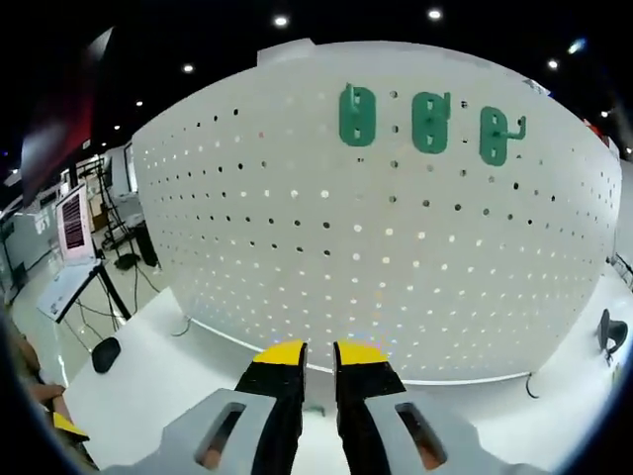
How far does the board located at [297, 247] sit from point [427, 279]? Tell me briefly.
The board located at [297, 247] lies at a distance from point [427, 279] of about 11.9 cm.
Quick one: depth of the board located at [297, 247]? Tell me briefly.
The depth of the board located at [297, 247] is 18.8 cm.
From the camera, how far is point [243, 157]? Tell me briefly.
The camera sees point [243, 157] at a depth of 16.3 cm.
